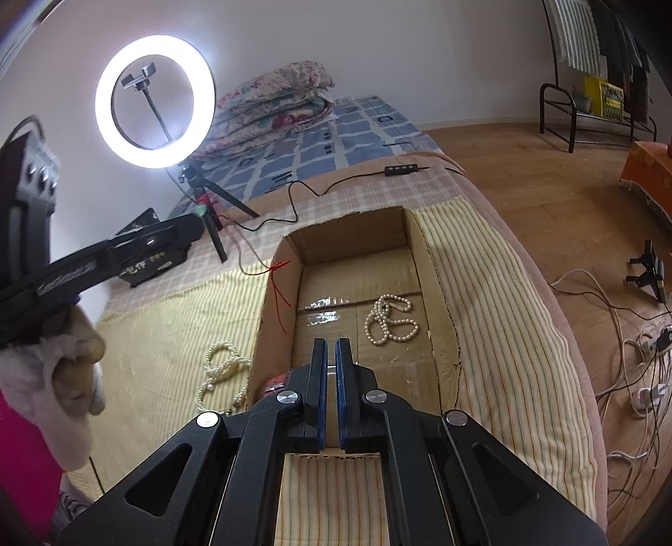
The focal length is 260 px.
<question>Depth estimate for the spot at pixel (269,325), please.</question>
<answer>26.4 centimeters</answer>
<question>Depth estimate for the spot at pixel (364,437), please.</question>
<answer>6.4 centimeters</answer>
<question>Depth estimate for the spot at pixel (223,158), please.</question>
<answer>106.4 centimeters</answer>
